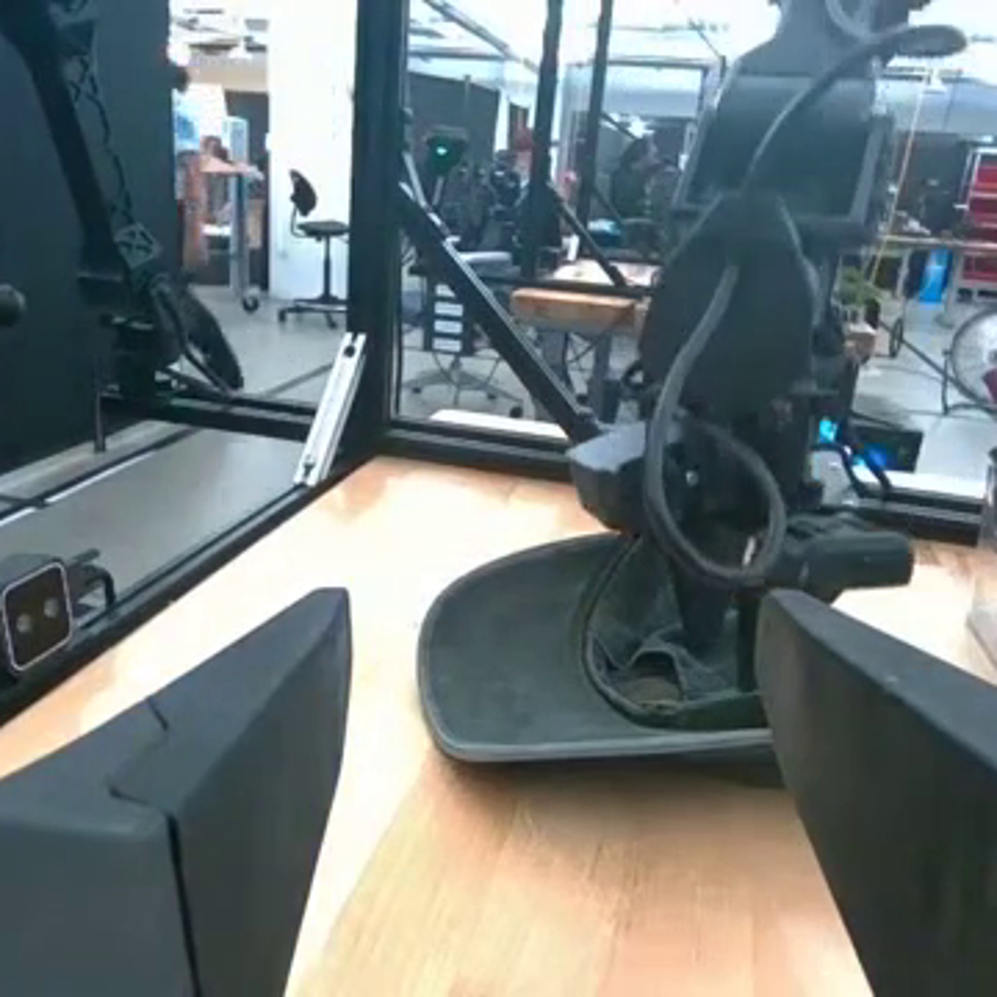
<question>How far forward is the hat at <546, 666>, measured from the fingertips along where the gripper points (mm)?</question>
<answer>288</answer>
